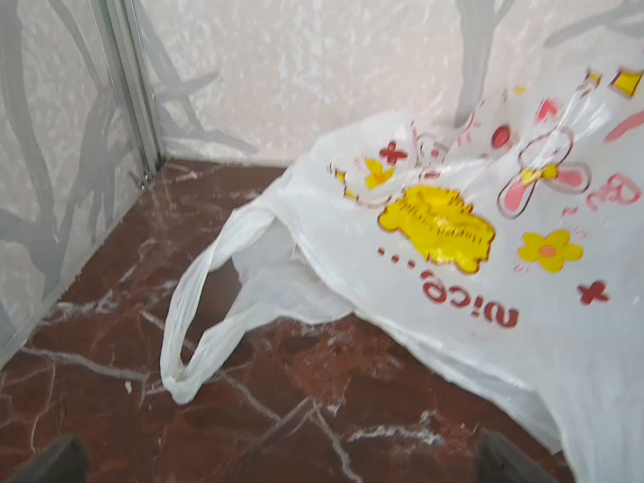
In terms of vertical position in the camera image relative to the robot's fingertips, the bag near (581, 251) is further up.
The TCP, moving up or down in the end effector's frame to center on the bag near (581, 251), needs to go 50 millimetres down.
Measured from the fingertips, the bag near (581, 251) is 292 millimetres away.
